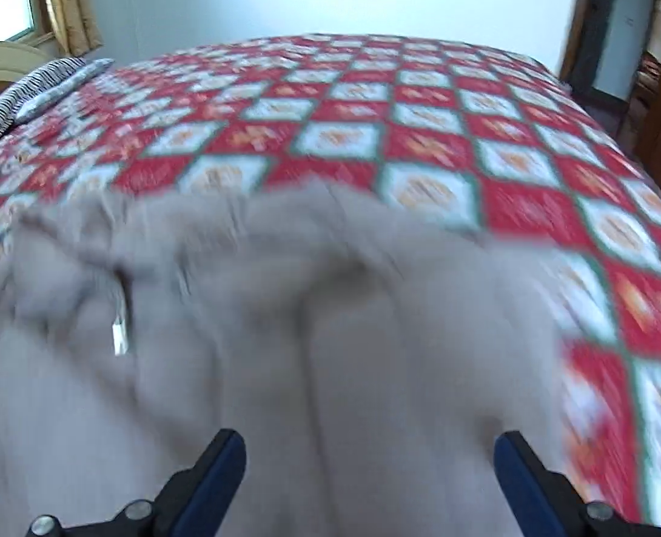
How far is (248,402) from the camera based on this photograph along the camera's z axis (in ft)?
0.53

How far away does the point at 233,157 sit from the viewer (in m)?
0.37

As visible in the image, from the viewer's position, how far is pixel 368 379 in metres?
0.16

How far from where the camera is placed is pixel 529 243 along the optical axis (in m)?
0.26

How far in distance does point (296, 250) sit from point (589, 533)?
203 mm

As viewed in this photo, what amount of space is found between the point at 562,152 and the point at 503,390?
0.37 meters

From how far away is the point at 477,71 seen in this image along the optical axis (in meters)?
0.63

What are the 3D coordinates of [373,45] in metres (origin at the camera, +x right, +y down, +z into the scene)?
(0.097, -0.602, 0.861)

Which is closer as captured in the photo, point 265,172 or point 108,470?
point 108,470

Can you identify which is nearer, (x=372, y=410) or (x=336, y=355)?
(x=372, y=410)

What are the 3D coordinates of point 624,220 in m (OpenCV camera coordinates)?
(0.289, -0.063, 0.287)

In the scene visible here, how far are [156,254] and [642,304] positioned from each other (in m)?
0.36

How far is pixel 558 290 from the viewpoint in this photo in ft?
0.73

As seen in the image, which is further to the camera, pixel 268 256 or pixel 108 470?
pixel 268 256

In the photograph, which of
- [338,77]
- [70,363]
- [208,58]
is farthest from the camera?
[208,58]

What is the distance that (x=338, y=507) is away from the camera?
4.92 inches

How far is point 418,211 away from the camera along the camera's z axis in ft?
0.95

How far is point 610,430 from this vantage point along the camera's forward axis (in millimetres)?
148

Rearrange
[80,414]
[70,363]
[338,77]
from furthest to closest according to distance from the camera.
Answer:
[338,77] → [70,363] → [80,414]

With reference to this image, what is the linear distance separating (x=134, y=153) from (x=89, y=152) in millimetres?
152

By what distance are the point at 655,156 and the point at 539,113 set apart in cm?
218.9

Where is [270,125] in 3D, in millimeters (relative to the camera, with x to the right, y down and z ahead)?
(-75, -177, 430)

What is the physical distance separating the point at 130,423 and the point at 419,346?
0.15 meters
